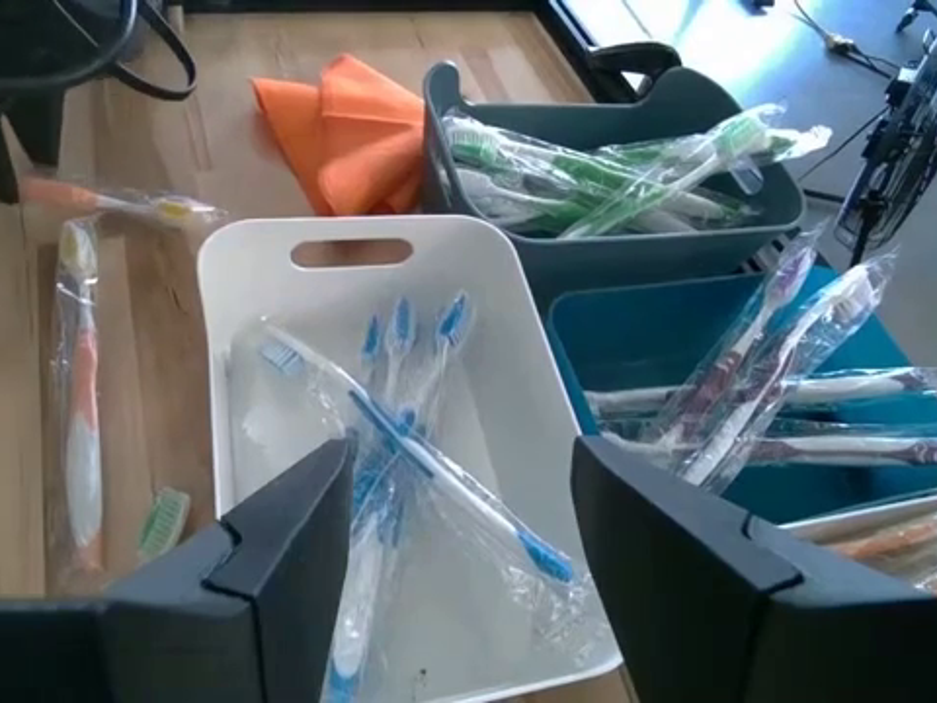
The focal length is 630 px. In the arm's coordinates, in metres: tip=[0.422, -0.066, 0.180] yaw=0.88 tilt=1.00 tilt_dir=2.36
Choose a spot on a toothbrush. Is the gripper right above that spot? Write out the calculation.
Toothbrush: at (77, 252)
Spot straight below the gripper: (382, 656)
Error right in the image ≈ -0.171 m
Error up in the image ≈ 0.192 m
Image right, in the arm's axes = (cos(yaw), sin(yaw)) = (cos(0.88), sin(0.88)) = (0.637, 0.771)
Image up, in the arm's axes = (-sin(yaw), cos(yaw)) = (-0.771, 0.637)
Move = error right × image right + error up × image up = -0.171 × (0.637, 0.771) + 0.192 × (-0.771, 0.637) = (-0.257, -0.010) m
New position = tip + move = (0.422, -0.066) + (-0.257, -0.010) = (0.165, -0.076) m
Length of the move = √((-0.257)² + (-0.010)²) = 0.257 m
Lined up (within 0.02 m)? 0.257 ≥ 0.02, so no
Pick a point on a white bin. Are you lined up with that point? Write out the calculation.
White bin: at (510, 428)
Spot straight below the gripper: (382, 656)
Error right in the image ≈ 0.052 m
Error up in the image ≈ 0.090 m
Image right, in the arm's axes = (cos(yaw), sin(yaw)) = (cos(0.88), sin(0.88)) = (0.637, 0.771)
Image up, in the arm's axes = (-sin(yaw), cos(yaw)) = (-0.771, 0.637)
Move = error right × image right + error up × image up = 0.052 × (0.637, 0.771) + 0.090 × (-0.771, 0.637) = (-0.036, 0.097) m
New position = tip + move = (0.422, -0.066) + (-0.036, 0.097) = (0.386, 0.031) m
Length of the move = √((-0.036)² + 0.097²) = 0.103 m
Lined up (within 0.02 m)? 0.103 ≥ 0.02, so no
